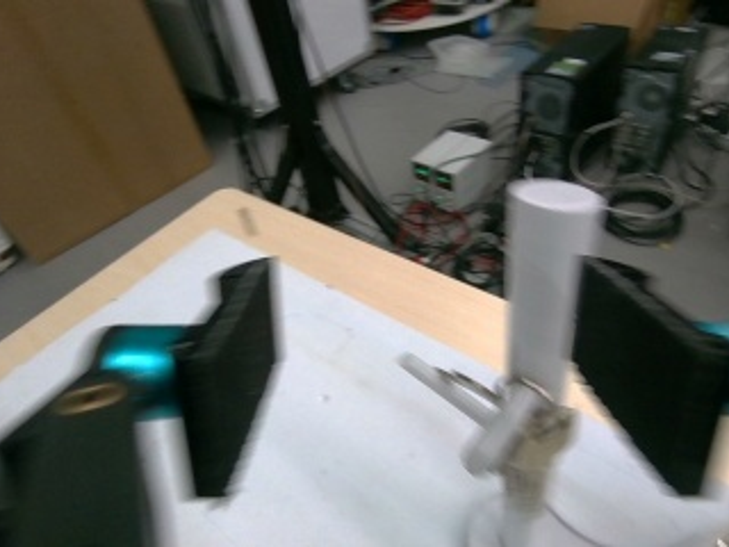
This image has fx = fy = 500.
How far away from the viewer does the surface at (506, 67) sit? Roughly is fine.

About 2.3 m from the camera.

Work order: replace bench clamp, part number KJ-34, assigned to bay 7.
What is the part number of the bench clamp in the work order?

The part number is KJ-34.

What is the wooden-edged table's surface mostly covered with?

A white sheet

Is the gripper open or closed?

It is open

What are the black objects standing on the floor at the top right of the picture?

They are black desktop computer towers.

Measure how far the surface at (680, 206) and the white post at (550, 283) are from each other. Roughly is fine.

About 1.5 m, straight-line.

